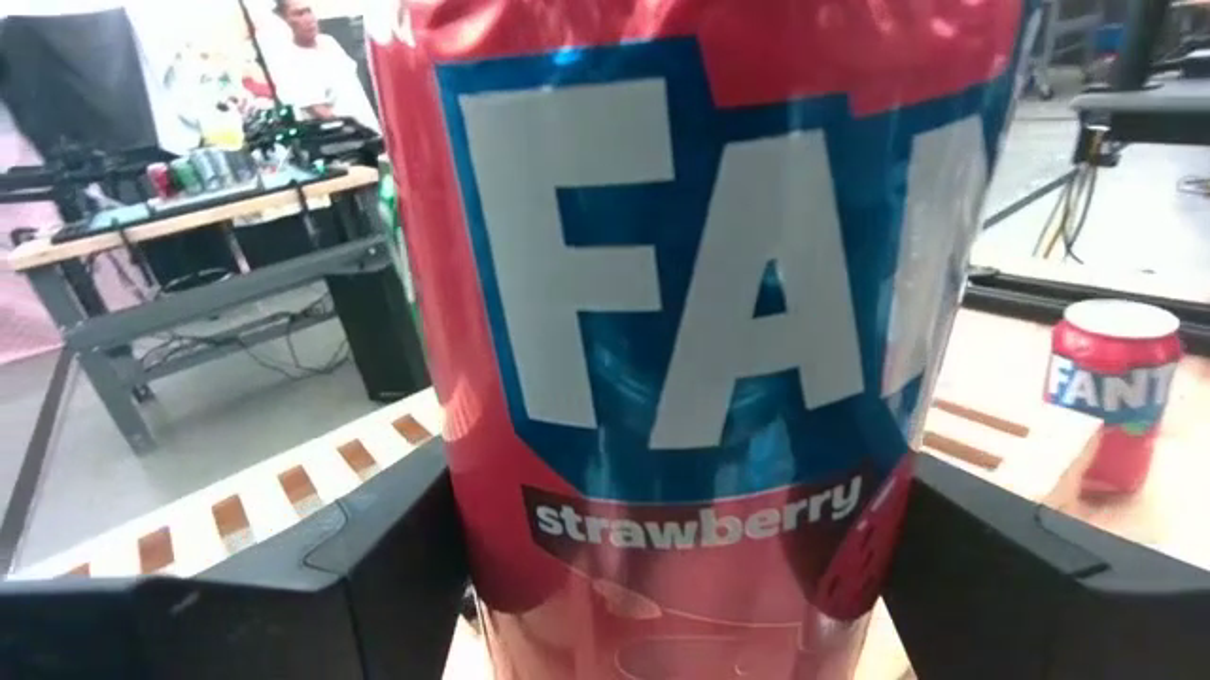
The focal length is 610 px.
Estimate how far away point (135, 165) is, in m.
2.364
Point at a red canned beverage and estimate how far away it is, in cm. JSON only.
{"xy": [1116, 342], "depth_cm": 36.4}
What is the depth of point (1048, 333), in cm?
60.1
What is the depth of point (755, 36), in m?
0.041
